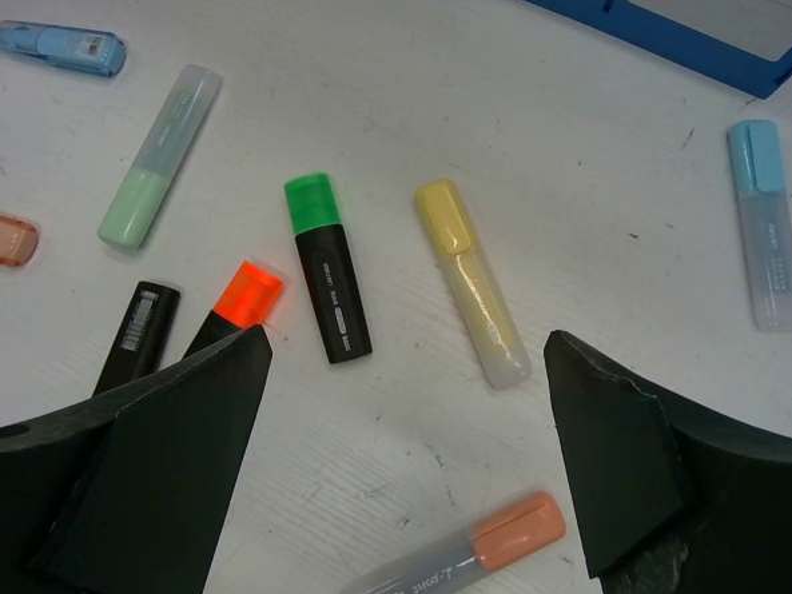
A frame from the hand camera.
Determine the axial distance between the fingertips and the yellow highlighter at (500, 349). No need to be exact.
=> 0.06 meters.
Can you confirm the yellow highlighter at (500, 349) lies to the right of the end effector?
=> Yes.
